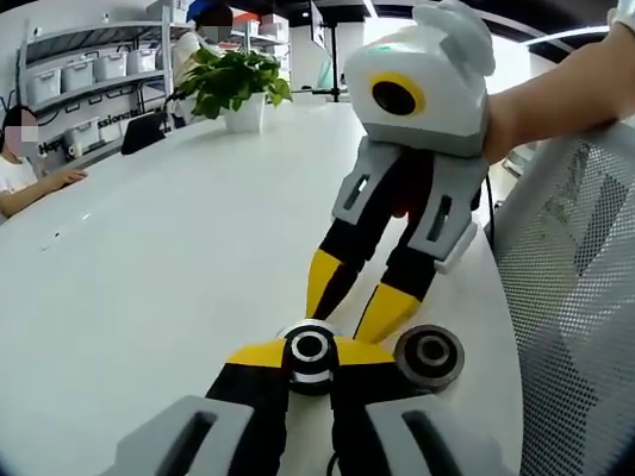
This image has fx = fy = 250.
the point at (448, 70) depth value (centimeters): 8
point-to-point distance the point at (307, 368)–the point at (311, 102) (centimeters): 190
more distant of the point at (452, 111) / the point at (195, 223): point at (195, 223)
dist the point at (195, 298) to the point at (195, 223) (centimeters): 12
